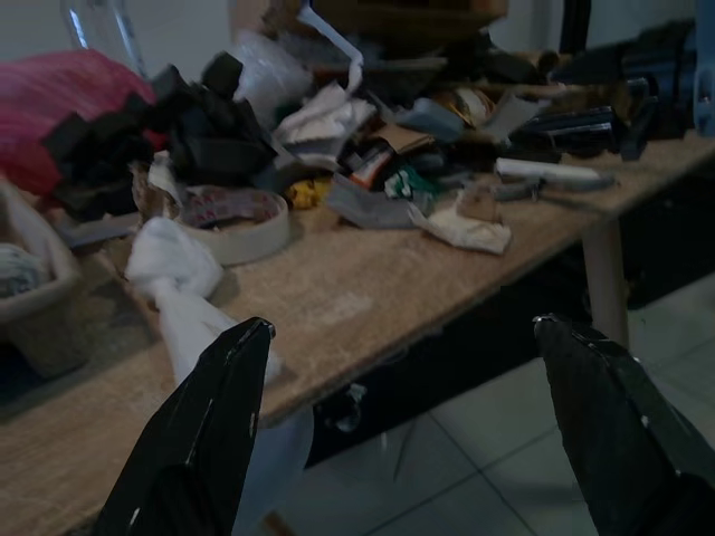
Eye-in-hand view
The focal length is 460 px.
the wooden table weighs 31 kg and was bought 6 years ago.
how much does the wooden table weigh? it weighs 31 kg.
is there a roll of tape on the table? yes, there is
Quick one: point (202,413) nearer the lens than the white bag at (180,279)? yep
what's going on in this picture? a dim view of a wooden table piled with scraps, tape, bags and other clutter, with two black gripper fingers in front and a tiled floor below.
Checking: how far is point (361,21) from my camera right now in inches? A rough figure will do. about 17 inches
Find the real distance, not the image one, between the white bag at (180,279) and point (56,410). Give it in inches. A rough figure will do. about 3 inches
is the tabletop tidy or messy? it's messy, with stuff heaped along the back.
